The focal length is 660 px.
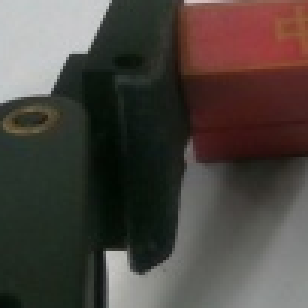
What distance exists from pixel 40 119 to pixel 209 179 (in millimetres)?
52

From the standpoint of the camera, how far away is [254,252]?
12.2 centimetres

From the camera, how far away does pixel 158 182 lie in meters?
0.085

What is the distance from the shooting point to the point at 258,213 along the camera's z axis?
12.3 centimetres

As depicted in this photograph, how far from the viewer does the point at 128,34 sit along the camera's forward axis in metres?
0.086

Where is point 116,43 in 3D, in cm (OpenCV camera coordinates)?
(-0.5, -1.4, 8.4)

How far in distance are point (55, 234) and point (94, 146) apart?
0.073ft

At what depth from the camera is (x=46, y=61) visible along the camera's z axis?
0.439 ft

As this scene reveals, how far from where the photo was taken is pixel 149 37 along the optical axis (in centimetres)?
8.5

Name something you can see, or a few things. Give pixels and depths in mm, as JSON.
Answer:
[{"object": "small red rectangular block", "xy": [300, 68], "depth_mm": 90}]

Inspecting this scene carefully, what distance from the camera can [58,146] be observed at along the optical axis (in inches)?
2.92

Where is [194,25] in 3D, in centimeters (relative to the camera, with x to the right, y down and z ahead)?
(0.6, -1.8, 9.2)

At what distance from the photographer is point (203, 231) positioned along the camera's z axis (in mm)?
123
